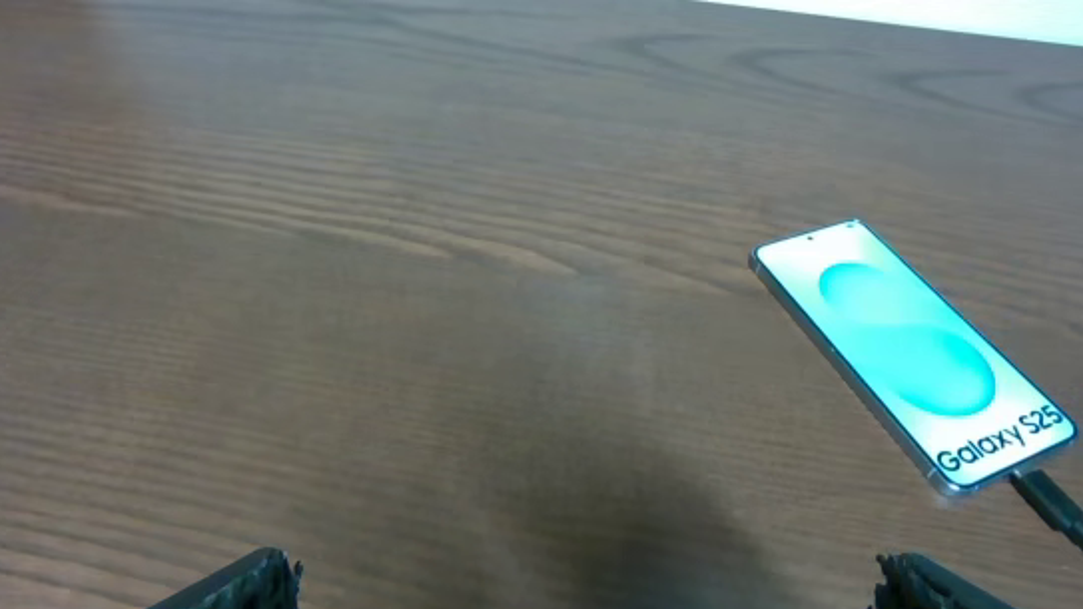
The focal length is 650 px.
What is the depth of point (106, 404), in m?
0.248
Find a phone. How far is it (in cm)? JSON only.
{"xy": [968, 416], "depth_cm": 26.0}
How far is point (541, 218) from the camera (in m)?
0.337
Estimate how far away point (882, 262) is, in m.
0.316
